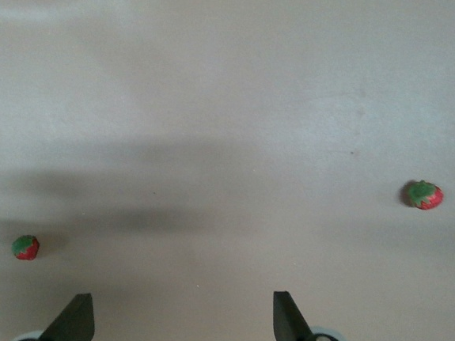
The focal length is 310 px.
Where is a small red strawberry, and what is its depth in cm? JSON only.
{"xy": [426, 195], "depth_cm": 33.1}
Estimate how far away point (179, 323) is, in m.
0.42
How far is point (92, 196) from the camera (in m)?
0.41
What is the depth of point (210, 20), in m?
0.36
